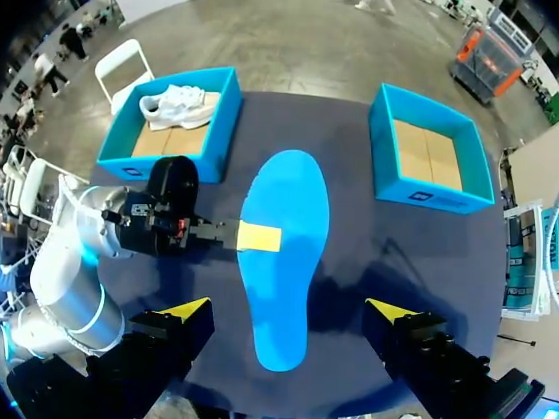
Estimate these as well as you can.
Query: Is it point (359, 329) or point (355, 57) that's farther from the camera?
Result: Point (355, 57).
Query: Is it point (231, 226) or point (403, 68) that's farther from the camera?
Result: Point (403, 68).
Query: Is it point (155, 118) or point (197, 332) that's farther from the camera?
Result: Point (155, 118).
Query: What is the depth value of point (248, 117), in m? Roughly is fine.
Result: 0.59 m.
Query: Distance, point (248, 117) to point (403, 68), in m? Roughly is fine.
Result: 2.33 m.
